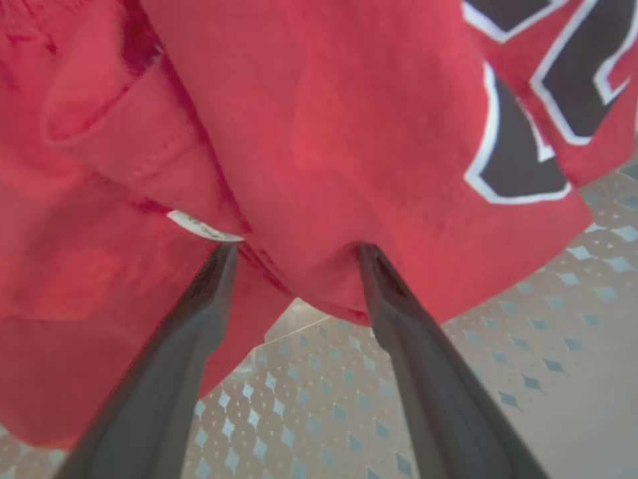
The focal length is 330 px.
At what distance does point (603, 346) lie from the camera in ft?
0.402

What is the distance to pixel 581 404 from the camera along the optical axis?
0.115 meters

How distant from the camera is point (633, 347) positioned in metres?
0.117

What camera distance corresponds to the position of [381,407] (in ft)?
0.447

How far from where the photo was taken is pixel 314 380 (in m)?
0.156

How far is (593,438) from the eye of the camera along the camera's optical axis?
0.106 m

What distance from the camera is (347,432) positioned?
0.131 m

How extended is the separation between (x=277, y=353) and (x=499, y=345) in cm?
10.5

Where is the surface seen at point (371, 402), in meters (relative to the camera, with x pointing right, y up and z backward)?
(0.022, -0.069, -0.140)

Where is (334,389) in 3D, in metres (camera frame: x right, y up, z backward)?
(0.007, -0.068, -0.149)

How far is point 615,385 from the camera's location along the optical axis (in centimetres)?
11.4

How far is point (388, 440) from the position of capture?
123 mm

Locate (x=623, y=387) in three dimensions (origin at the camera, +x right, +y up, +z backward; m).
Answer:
(0.106, -0.052, -0.112)
